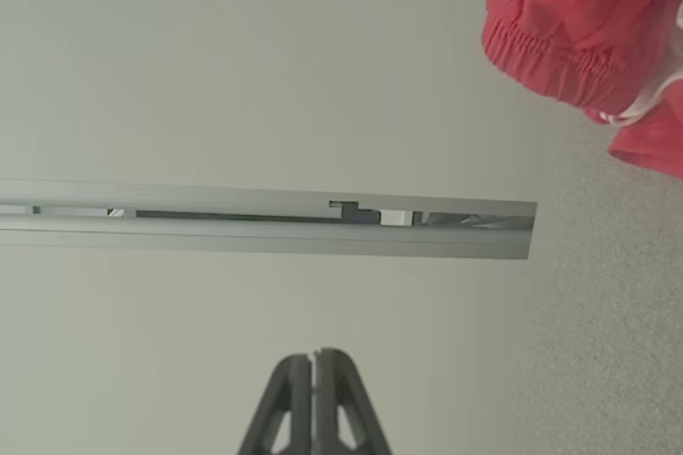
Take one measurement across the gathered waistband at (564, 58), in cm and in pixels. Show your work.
Physical size ≈ 5.9 cm
Endpoints: (486, 22), (638, 92)
Size in the image = √((638 - 486)² + (92 - 22)²) = 167 px
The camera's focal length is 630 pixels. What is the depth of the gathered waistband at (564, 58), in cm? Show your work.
Depth = focal length × physical size / size in the image = 630 × 5.9 / 167 = 22.3 cm
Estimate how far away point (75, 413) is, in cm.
79.0
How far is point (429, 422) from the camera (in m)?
0.797
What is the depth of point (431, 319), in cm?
75.3
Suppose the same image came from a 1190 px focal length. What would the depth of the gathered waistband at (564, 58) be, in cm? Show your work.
Depth = focal length × physical size / size in the image = 1190 × 5.9 / 167 = 42.0 cm
